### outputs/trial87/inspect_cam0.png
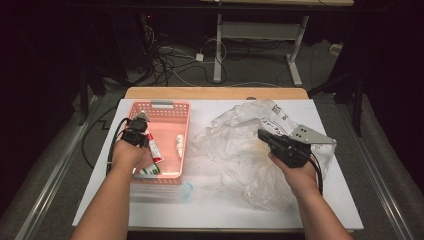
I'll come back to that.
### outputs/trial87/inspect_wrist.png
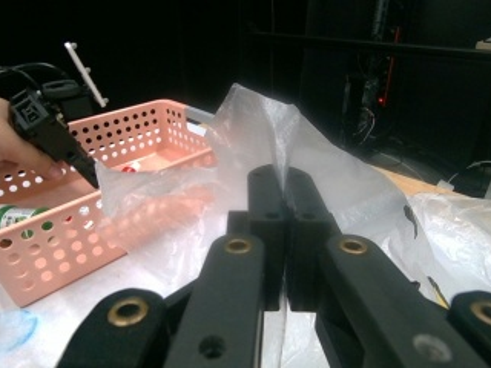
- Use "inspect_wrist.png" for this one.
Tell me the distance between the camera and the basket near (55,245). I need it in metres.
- 0.28 m
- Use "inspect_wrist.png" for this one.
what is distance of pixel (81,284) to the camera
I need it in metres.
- 0.31 m
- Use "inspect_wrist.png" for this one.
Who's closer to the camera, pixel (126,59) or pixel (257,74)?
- Pixel (126,59)
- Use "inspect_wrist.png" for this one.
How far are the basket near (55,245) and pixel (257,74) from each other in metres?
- 1.36 m
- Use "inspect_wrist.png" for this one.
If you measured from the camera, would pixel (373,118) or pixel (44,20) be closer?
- Pixel (44,20)
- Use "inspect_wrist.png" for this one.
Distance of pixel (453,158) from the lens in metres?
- 1.66 m
